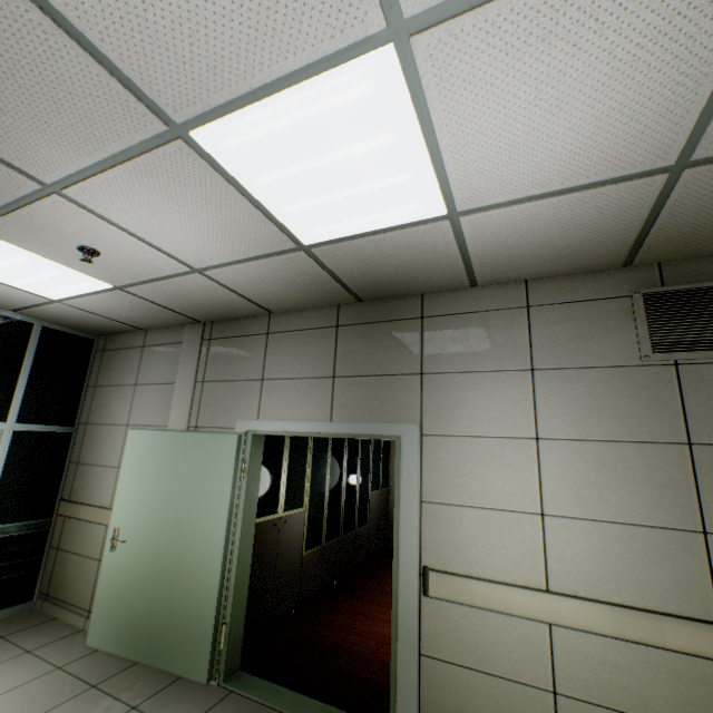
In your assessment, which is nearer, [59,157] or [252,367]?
[59,157]

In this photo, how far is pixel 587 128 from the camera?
1.45 m

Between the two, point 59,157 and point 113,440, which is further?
point 113,440

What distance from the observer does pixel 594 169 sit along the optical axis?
65.1 inches

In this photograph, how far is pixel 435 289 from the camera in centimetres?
296

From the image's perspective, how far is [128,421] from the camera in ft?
14.0

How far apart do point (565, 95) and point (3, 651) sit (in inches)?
229

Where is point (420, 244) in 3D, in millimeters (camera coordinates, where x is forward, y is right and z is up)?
(2326, 418, 731)

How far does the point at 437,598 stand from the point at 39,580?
4.71m

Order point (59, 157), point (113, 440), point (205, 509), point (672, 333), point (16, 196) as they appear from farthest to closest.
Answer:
point (113, 440) > point (205, 509) > point (672, 333) > point (16, 196) > point (59, 157)

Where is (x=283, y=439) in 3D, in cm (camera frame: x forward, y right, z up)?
(432, -88, -101)

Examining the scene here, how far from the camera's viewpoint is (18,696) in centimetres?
274

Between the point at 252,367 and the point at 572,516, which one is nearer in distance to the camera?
the point at 572,516

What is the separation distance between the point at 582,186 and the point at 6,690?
5310 millimetres

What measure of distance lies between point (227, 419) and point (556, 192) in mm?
3321

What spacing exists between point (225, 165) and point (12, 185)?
1270 mm

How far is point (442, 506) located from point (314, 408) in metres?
1.36

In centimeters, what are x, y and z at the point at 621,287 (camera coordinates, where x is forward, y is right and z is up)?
(247, 184, 48)

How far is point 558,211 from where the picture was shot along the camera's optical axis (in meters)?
1.94

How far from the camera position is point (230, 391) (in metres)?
3.73

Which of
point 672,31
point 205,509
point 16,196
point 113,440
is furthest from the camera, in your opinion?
point 113,440

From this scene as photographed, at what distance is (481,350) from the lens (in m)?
2.77

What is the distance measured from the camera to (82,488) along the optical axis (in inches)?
170
